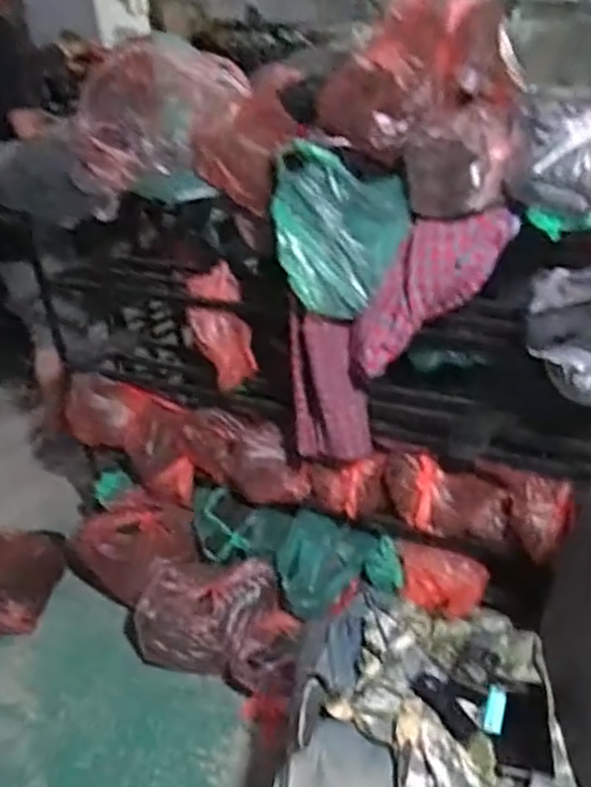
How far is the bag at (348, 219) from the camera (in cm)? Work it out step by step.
Endpoints: (335, 148), (335, 321)
True size ≈ 30.6 cm
Apparent size = 321 - 148 = 173 px
Focal length ≈ 730 px
Distance = focal length * true size / apparent size = 730 * 30.6 / 173 = 129.1 cm
